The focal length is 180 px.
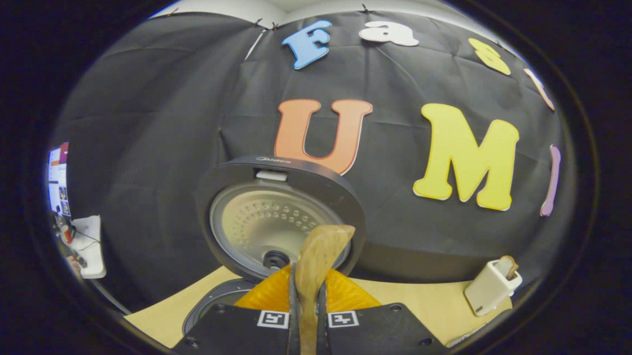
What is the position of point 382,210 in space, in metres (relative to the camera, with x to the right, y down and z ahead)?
(0.190, 0.102, 0.484)

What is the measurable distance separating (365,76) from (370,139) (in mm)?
265

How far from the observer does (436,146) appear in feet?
1.388

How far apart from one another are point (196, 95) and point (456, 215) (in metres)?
1.011

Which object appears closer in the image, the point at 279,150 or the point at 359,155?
the point at 359,155

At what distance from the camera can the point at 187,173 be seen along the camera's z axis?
594 mm

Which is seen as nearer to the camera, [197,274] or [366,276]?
[366,276]

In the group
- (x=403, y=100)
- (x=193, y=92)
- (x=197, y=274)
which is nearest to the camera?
(x=403, y=100)

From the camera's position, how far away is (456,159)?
15.59 inches

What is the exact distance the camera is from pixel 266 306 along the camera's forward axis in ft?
0.225

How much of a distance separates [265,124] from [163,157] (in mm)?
431

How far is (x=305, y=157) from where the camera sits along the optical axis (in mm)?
584

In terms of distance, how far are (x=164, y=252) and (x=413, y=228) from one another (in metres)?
0.994

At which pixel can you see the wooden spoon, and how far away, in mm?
[317, 259], 101 mm

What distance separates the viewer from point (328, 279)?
10.4cm

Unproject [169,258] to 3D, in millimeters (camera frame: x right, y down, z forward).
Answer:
(-680, 400, 543)

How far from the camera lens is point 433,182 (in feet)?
1.404

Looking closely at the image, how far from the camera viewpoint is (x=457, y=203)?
39.2 centimetres
